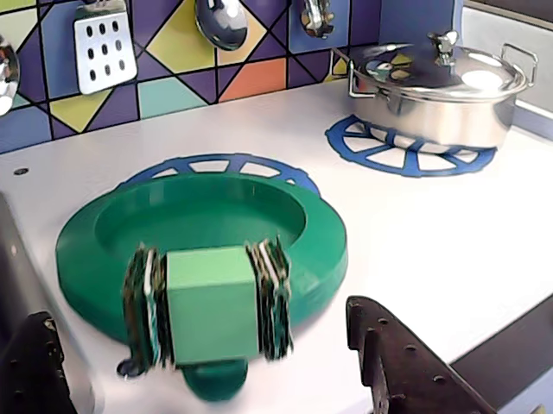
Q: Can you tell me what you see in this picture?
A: I see a toy-like kitchen scene with a green pan-like object and a green block with dark, striped sides in front of me, a shiny metal pot at the back right, and utensils hanging against a colourful tiled backdrop.
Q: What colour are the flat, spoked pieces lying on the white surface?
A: They are blue.
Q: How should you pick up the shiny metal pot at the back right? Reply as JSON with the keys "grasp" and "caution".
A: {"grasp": "hold it by the side handles", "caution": "keep it level so the lid does not slide off"}
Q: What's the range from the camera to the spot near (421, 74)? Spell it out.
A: thirty-three centimetres
